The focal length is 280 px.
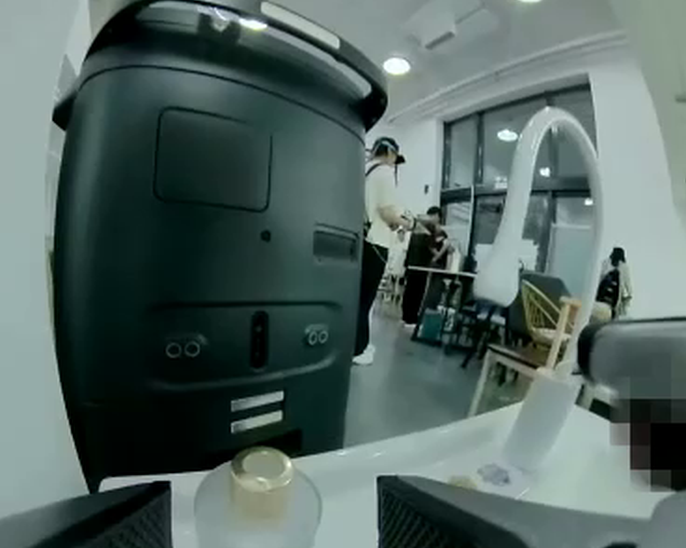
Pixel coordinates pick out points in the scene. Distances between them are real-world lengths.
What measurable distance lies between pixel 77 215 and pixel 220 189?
0.603ft

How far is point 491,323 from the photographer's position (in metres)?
2.372

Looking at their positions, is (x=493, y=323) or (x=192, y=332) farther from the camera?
(x=493, y=323)

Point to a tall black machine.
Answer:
(209,230)

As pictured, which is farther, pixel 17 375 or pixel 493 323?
pixel 493 323

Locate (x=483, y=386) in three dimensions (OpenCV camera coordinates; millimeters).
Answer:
(664, 480, 1199)

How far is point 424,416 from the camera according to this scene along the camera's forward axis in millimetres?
1399

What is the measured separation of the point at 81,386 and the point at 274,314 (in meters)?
0.300

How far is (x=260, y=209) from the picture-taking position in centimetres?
39.3

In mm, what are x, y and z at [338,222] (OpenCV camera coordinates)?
(-7, -89, 506)

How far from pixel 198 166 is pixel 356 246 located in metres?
0.317

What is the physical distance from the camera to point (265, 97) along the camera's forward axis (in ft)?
1.283

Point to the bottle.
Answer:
(254, 519)

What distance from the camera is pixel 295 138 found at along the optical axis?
43.0cm

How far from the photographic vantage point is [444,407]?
1544 millimetres

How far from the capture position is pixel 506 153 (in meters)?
5.050

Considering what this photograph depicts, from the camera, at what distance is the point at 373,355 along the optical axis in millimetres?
2284

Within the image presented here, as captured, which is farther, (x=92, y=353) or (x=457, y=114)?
(x=457, y=114)

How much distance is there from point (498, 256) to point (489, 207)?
582.7 centimetres
